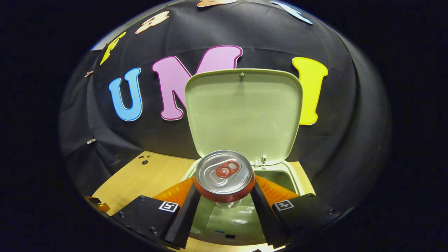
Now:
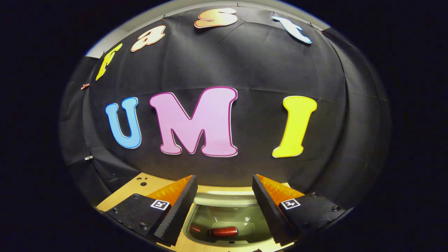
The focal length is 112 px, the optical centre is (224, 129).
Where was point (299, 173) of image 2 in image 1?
[312, 151]
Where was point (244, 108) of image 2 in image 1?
[251, 65]
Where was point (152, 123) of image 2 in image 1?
[153, 88]
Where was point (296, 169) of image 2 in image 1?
[310, 145]
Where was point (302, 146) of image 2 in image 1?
[316, 113]
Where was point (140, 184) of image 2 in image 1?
[142, 162]
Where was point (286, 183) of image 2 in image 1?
[297, 162]
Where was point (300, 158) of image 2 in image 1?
[314, 131]
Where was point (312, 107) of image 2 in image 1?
[323, 71]
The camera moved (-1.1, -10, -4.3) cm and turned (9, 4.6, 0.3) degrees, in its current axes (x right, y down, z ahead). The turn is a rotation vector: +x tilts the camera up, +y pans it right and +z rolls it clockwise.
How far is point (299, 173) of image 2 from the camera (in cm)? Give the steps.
In image 1: (312, 151)
Lens distortion: too large to triangulate
Depth ≈ 47.4 cm
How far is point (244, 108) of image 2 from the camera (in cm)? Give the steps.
In image 1: (251, 65)
Lens distortion: too large to triangulate
Depth ≈ 37.6 cm
